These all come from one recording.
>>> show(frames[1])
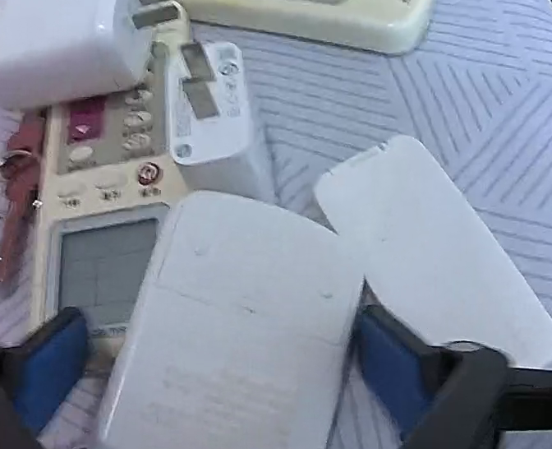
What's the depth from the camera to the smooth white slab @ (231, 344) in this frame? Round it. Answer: 14 cm
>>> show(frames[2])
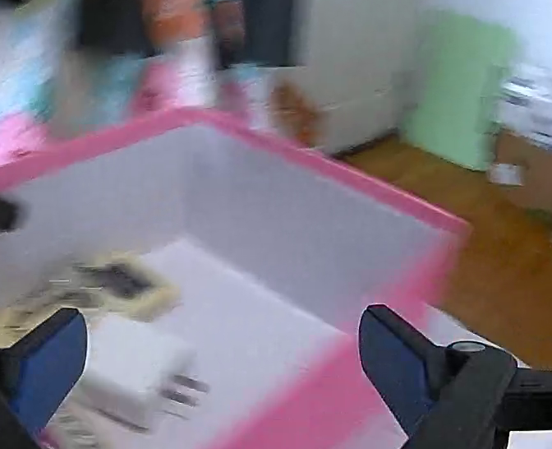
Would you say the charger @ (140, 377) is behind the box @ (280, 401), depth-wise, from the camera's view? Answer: yes
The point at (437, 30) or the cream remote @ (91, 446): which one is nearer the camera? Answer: the cream remote @ (91, 446)
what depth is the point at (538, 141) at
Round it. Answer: 206 cm
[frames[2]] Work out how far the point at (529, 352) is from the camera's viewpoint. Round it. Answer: 152 cm
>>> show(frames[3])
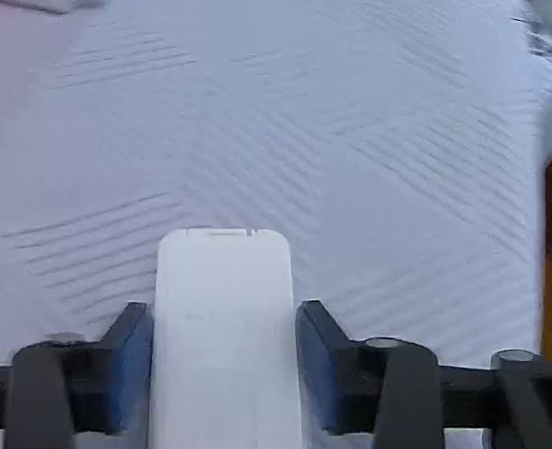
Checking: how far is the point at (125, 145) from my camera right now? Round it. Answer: 20 cm
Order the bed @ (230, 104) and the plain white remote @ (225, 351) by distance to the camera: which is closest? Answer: the plain white remote
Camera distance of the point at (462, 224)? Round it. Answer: 19 cm
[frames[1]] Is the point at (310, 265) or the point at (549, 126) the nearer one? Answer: the point at (310, 265)
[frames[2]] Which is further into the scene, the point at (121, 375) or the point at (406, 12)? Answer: the point at (406, 12)
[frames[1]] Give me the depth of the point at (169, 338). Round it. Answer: 14 cm
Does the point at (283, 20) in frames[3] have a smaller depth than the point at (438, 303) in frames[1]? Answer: no
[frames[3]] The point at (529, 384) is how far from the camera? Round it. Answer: 8 cm
